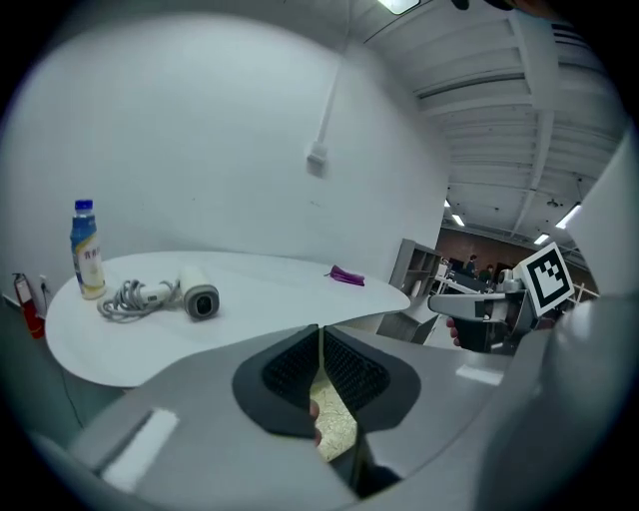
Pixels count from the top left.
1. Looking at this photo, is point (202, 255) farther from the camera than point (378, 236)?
No
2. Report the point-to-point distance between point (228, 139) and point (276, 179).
12 in
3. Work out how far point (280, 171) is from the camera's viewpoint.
27 in
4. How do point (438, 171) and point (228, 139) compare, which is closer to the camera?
Point (228, 139)
